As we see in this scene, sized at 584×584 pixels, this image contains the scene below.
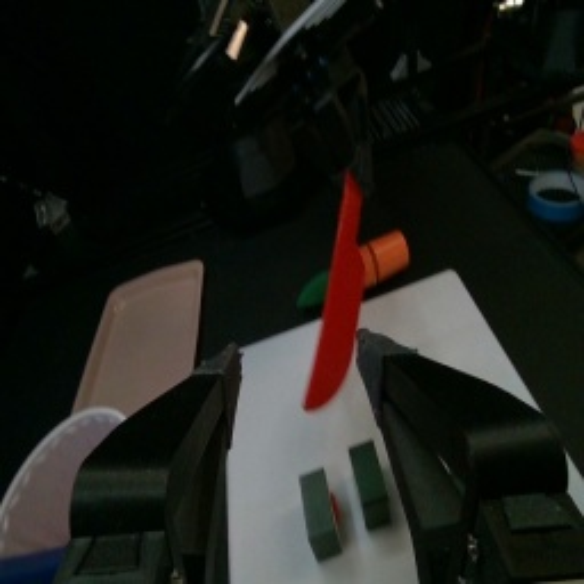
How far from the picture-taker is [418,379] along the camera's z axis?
0.321ft

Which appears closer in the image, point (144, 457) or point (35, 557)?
point (144, 457)

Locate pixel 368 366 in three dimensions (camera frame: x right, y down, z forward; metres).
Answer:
(0.029, 0.019, 0.135)

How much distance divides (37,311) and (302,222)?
1.197ft

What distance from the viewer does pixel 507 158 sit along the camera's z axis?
41.1 centimetres

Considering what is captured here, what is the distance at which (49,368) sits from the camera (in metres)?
0.404

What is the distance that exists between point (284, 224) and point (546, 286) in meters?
0.277

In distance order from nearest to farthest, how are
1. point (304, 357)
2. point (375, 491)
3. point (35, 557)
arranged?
point (35, 557), point (375, 491), point (304, 357)

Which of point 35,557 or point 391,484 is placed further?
point 391,484

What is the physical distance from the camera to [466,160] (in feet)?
1.391

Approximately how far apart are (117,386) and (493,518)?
14.62 inches

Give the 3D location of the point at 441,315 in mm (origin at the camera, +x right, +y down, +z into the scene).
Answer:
(135, 12, 318)

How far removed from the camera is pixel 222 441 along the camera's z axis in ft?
0.387

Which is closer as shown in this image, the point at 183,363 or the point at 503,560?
the point at 503,560

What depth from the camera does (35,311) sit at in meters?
0.468

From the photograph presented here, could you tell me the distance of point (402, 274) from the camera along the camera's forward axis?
35.4 centimetres

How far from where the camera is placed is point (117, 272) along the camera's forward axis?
471 mm

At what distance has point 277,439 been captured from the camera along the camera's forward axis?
0.292 metres

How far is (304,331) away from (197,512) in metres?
0.244

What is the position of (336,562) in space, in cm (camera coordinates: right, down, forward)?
(3.0, 13.4, 23.6)

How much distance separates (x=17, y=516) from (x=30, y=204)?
494mm

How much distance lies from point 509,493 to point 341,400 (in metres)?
0.229

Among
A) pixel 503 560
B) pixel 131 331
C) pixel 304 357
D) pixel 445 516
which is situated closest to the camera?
pixel 503 560
